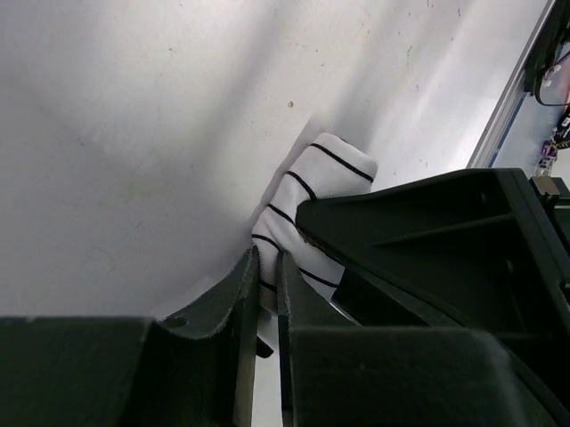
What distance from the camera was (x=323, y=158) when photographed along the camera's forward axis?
0.493 ft

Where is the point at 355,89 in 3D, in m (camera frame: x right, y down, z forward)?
(0.037, -0.065, 0.177)

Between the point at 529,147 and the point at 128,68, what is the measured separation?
2.400 ft

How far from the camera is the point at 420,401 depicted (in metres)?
0.029

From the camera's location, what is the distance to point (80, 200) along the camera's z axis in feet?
0.320

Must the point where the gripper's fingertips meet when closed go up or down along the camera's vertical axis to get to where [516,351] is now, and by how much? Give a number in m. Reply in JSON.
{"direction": "down", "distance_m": 0.022}

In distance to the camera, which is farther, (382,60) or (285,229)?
(382,60)

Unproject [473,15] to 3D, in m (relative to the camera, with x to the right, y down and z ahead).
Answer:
(0.139, -0.147, 0.253)

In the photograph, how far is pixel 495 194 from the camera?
129mm

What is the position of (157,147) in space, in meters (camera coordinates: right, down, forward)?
(-0.040, -0.022, 0.109)

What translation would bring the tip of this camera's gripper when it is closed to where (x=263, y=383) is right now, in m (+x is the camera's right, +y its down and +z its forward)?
(-0.007, 0.085, 0.062)

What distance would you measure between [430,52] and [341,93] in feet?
0.320

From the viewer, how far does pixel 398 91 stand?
0.687 ft

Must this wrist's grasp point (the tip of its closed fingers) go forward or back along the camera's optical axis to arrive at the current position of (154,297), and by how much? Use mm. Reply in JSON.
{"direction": "back", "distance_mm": 21}

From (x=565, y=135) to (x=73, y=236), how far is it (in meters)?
1.043

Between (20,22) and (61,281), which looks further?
(61,281)

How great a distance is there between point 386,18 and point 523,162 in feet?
1.992

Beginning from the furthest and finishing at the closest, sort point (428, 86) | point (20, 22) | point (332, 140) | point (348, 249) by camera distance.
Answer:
1. point (428, 86)
2. point (332, 140)
3. point (348, 249)
4. point (20, 22)

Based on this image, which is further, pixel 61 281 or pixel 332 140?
pixel 332 140

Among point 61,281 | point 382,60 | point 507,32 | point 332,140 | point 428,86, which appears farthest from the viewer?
point 507,32

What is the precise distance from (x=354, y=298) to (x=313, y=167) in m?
0.062

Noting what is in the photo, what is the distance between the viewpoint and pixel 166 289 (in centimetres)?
13.1

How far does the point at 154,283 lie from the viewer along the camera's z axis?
0.413 ft

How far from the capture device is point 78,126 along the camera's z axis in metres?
0.091

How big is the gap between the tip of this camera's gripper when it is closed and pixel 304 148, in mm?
53

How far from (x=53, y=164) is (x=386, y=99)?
0.567 ft

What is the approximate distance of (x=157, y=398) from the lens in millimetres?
42
